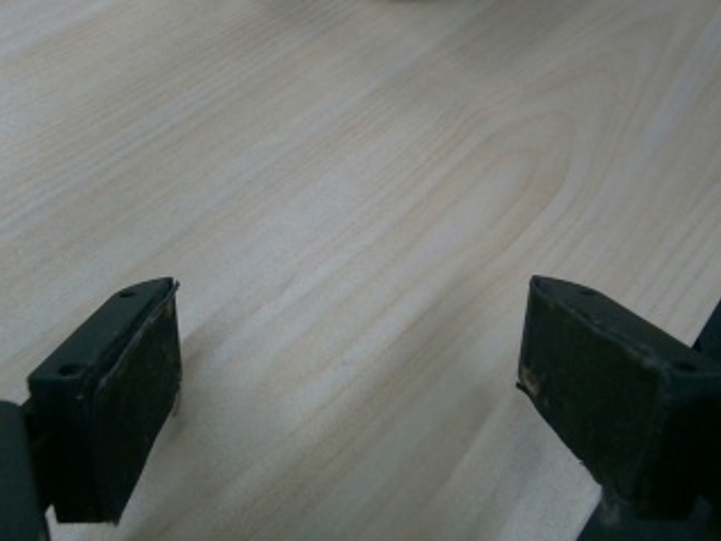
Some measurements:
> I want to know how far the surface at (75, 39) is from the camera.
143 mm
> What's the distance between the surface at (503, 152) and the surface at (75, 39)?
137 mm
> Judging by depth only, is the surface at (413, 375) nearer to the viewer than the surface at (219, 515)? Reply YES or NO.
NO
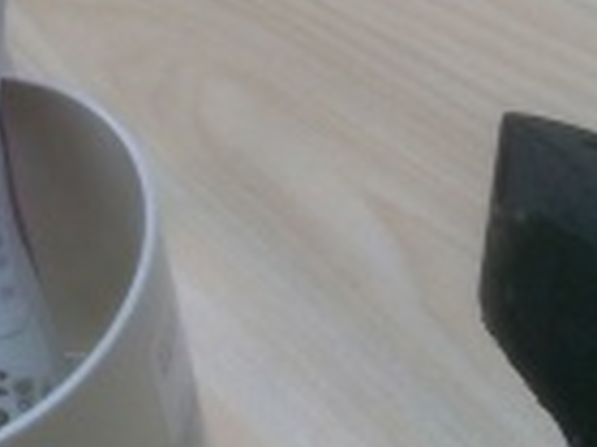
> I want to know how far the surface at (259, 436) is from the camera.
229 mm
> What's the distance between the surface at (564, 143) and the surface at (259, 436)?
152 mm
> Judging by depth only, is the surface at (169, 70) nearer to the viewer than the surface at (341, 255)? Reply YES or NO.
NO
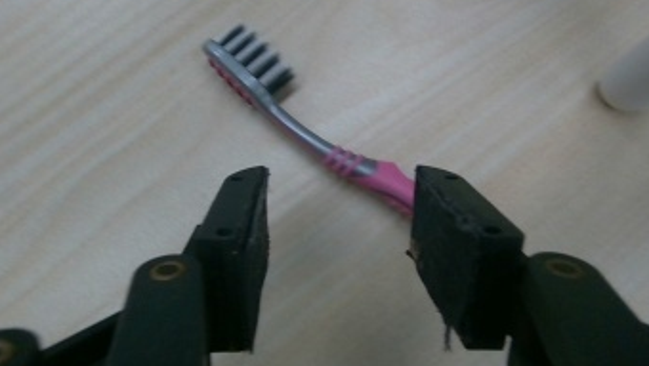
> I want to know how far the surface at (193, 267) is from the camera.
69 mm
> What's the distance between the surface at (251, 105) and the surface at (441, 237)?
86 mm
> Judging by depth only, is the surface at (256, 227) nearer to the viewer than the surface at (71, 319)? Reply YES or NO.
YES
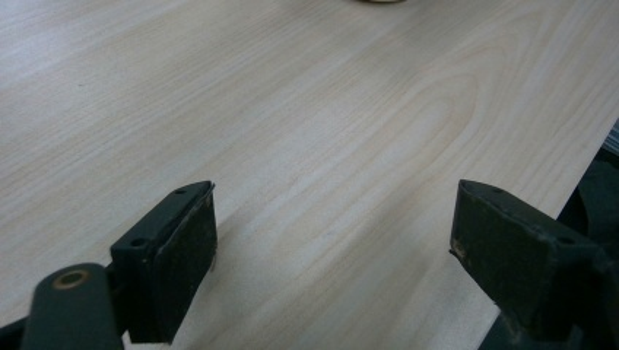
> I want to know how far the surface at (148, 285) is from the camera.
61 mm
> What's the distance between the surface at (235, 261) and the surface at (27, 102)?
108 mm
